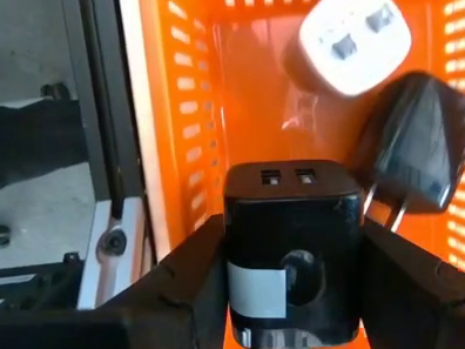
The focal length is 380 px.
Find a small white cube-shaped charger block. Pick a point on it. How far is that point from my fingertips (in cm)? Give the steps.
Where the fingertips would meet: at (298, 230), depth ≈ 10.9 cm
Small white cube-shaped charger block: at (354, 33), depth ≈ 11.7 cm
Ahead = object depth - fingertip depth = 11.7 - 10.9 = 0.8 cm
Right of the fingertips ≈ 1.8 cm
Down from the fingertips ≈ -5.9 cm
Total distance = √(ahead² + right² + down²) = √(0.8² + 1.8² + (-5.9)²) = 6.2 cm
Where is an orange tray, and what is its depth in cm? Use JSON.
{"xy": [226, 114], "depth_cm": 15.5}
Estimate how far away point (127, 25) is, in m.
0.15
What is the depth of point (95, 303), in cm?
13.3
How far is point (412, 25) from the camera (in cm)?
15.0
